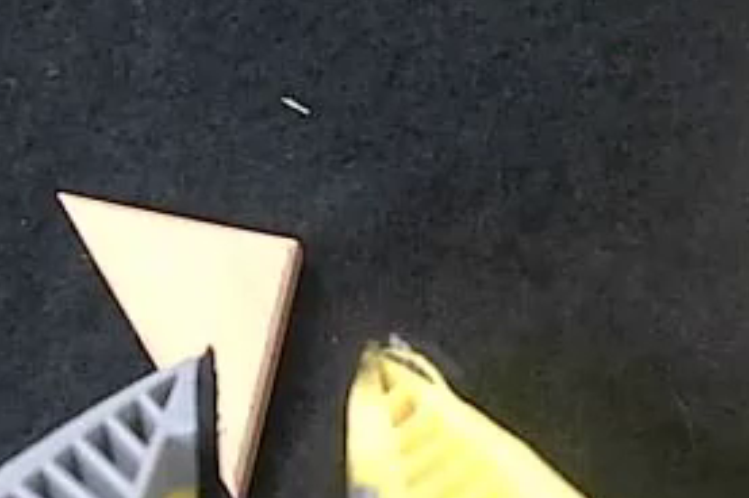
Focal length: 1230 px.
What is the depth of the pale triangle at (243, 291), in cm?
16.1
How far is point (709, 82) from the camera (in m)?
0.169
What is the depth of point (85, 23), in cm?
18.8
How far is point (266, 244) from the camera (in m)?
0.163
